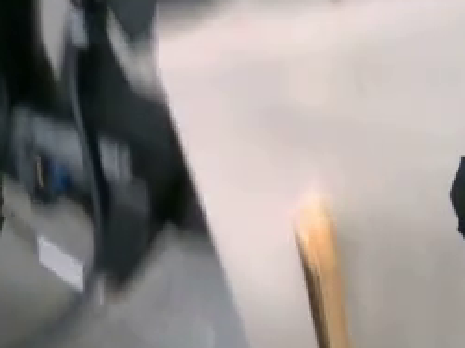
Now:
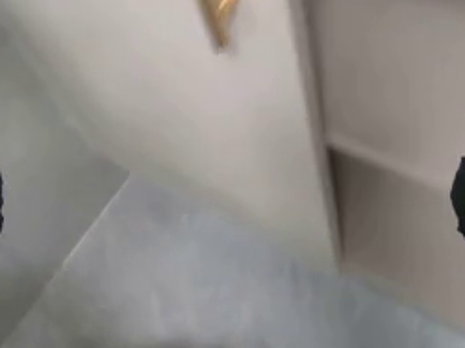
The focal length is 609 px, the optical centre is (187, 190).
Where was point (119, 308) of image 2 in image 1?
out of view
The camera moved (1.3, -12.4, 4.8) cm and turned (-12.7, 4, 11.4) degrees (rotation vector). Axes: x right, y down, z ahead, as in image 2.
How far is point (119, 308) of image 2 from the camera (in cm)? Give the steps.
In image 1: out of view, so can't triangulate
Depth ≈ 95.4 cm
